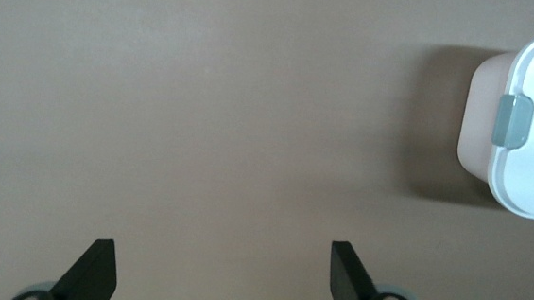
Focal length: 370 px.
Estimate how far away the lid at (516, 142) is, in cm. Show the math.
True span ≈ 19.6 cm
Edge pixels: (516, 56), (516, 214)
Span in pixels = 214 − 56 = 158 px
Distance = focal length × true span ÷ span in pixels = 370 × 19.6 ÷ 158 = 45.9 cm
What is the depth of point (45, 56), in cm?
60.7
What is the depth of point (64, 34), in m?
0.60
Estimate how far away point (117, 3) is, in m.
0.59
